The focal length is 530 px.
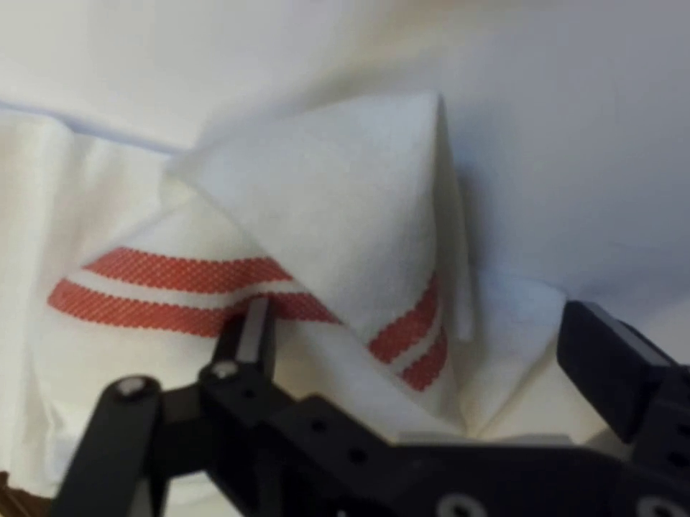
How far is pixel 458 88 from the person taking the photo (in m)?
0.14

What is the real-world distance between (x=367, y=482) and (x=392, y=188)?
2.97 inches

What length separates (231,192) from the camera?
0.456 feet

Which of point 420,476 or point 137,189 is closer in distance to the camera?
point 420,476

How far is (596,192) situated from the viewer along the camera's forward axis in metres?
0.16

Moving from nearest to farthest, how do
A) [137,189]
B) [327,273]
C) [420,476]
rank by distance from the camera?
[420,476] < [327,273] < [137,189]

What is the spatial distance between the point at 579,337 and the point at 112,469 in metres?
0.12

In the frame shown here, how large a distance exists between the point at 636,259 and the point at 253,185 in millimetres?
122

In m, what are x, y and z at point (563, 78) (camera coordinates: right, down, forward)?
(0.058, -0.048, 0.143)

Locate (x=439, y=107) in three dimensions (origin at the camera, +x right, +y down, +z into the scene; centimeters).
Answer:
(2.4, -3.9, 13.6)

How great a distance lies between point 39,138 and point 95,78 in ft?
0.09

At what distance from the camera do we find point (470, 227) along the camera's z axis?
168 mm

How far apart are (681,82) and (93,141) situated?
0.17 m

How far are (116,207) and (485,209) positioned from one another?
117 mm

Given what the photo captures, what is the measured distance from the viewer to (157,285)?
14.4cm

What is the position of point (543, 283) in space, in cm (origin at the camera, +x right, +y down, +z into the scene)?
(6.4, 0.8, 17.5)

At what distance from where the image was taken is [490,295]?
0.569 feet

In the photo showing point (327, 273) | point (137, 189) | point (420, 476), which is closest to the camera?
point (420, 476)

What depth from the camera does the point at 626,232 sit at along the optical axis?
6.58 inches

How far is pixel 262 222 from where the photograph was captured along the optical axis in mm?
138

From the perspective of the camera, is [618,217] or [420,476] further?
[618,217]

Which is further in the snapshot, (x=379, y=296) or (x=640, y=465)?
(x=379, y=296)

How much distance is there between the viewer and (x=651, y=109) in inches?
5.73
